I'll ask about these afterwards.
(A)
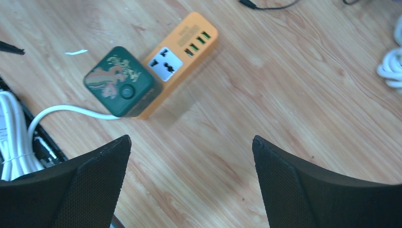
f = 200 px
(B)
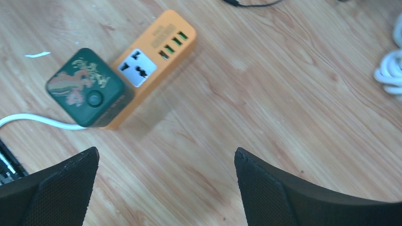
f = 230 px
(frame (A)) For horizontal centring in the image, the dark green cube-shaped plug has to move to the right.
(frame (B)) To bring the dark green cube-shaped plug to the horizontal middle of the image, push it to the right.
